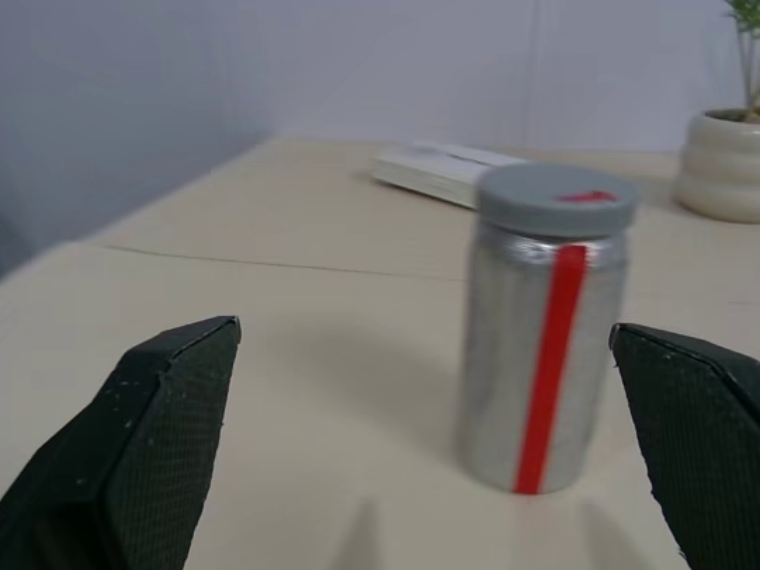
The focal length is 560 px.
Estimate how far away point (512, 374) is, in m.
0.20
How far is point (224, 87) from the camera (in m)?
0.82
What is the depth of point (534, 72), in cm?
70.0
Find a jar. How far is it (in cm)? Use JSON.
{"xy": [540, 371], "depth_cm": 19.1}
